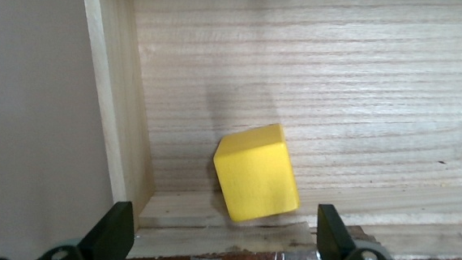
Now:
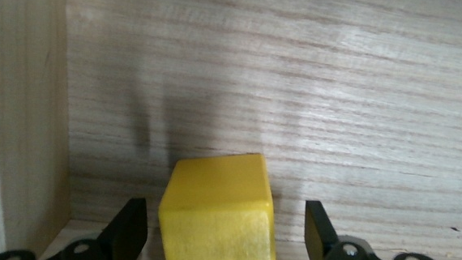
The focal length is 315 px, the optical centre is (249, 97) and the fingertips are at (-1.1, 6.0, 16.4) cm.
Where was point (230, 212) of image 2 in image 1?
[259, 152]
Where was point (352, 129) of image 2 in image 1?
[341, 95]
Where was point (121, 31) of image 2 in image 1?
[174, 55]
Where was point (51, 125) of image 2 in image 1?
[138, 122]
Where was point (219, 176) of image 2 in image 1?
[250, 138]
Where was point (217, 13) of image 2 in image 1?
[233, 31]
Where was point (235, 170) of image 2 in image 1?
[261, 133]
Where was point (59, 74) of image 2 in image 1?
[139, 89]
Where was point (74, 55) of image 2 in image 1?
[146, 75]
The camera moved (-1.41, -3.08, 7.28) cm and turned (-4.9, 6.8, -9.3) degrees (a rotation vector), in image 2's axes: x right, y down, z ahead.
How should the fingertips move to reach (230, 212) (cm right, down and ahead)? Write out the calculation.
Match in image 1: (259, 152)
Lens distortion: small
With the camera's turn undone = (259, 152) rotated by (4.9, -6.8, 9.3) degrees = (215, 123)
Shift in y = 123 − 212 = -89 px
Pixels from centre = 123 − 97 = 26 px
Depth = (focal length × move down − pixels from centre × move ahead) / shift = (315 × (-3.08) − 26 × 7.28) / (-89) = (-970.2 − 189.28) / (-89) = -1159.48 / (-89) = 13.0 cm
Right of the camera = (x − centre x) × depth / focal length = (230 − 249) × 13.0 / 315 = -0.8 cm
Down from the camera = (y − centre y) × depth / focal length = (212 − 97) × 13.0 / 315 = 4.7 cm
From the fingertips = (right, down, depth) − fingertips = (-0.8, 4.7, 13.0) − (-1.1, 6.0, 16.4) = (0.3, -1.3, -3.4) cm
Would closing now pinch that exact spot? maybe
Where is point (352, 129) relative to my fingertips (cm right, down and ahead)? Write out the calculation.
Match in image 1: (341, 95)
Lens distortion: small
With the camera's turn undone = (341, 95) rotated by (4.9, -6.8, 9.3) degrees = (303, 80)
Shift in x = 303 − 352 = -49 px
Pixels from centre = 303 − 249 = 54 px
Depth = (focal length × move right − pixels from centre × move ahead) / shift = (315 × (-1.41) − 54 × 7.28) / (-49) = (-444.15 − 393.12) / (-49) = -837.27 / (-49) = 17.1 cm
Right of the camera = (x − centre x) × depth / focal length = (352 − 249) × 17.1 / 315 = 5.6 cm
Down from the camera = (y − centre y) × depth / focal length = (129 − 97) × 17.1 / 315 = 1.7 cm
From the fingertips = (right, down, depth) − fingertips = (5.6, 1.7, 17.1) − (-1.1, 6.0, 16.4) = (6.7, -4.3, 0.7) cm
Would closing now pinch that exact spot? no
